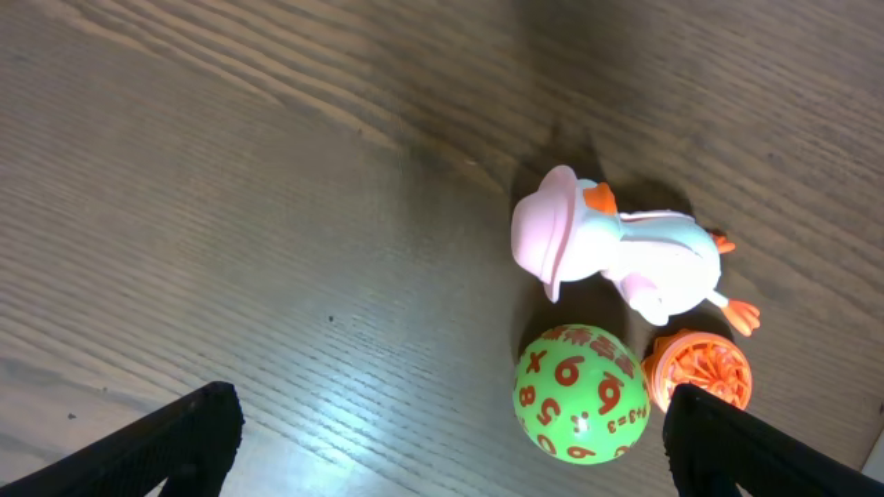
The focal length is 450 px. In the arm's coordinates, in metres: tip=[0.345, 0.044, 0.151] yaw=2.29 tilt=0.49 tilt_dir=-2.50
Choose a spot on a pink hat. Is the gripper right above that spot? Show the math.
Pink hat: at (544, 227)
Going straight down, the gripper lands at: (430, 316)
Error right in the image ≈ 0.054 m
Error up in the image ≈ 0.050 m
Image right, in the arm's axes = (cos(yaw), sin(yaw)) = (cos(2.29), sin(2.29)) = (-0.659, 0.752)
Image up, in the arm's axes = (-sin(yaw), cos(yaw)) = (-0.752, -0.659)
Move = error right × image right + error up × image up = 0.054 × (-0.659, 0.752) + 0.050 × (-0.752, -0.659) = (-0.073, 0.008) m
Goal = tip + move = (0.345, 0.044) + (-0.073, 0.008) = (0.272, 0.052) m
Distance to move = √((-0.073)² + 0.008²) = 0.073 m
Lined up (within 0.02 m)? 0.073 ≥ 0.02, so no
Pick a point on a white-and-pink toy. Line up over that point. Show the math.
White-and-pink toy: at (652, 250)
Going straight down, the gripper lands at: (430, 316)
Error right in the image ≈ 0.106 m
Error up in the image ≈ 0.039 m
Image right, in the arm's axes = (cos(yaw), sin(yaw)) = (cos(2.29), sin(2.29)) = (-0.659, 0.752)
Image up, in the arm's axes = (-sin(yaw), cos(yaw)) = (-0.752, -0.659)
Move = error right × image right + error up × image up = 0.106 × (-0.659, 0.752) + 0.039 × (-0.752, -0.659) = (-0.099, 0.054) m
Goal = tip + move = (0.345, 0.044) + (-0.099, 0.054) = (0.246, 0.098) m
Distance to move = √((-0.099)² + 0.054²) = 0.113 m
Already lined up (within 0.02 m)? 0.113 ≥ 0.02, so no
